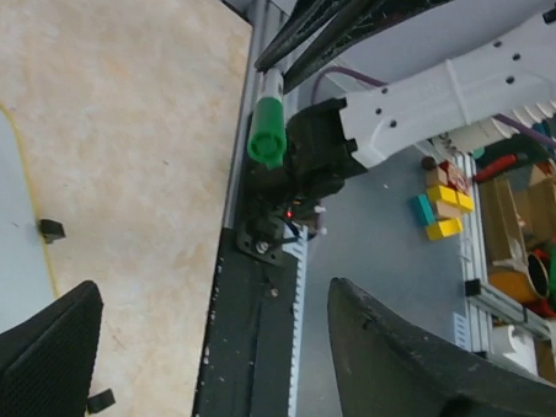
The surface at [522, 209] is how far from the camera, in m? roughly 2.976 metres
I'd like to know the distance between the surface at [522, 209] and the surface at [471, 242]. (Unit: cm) roughly 217.7 centimetres
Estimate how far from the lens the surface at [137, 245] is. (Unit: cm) roughly 50.5 centimetres
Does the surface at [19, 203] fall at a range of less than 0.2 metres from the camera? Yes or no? no
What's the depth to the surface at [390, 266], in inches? roughly 31.6 inches
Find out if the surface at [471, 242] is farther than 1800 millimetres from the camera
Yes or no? no
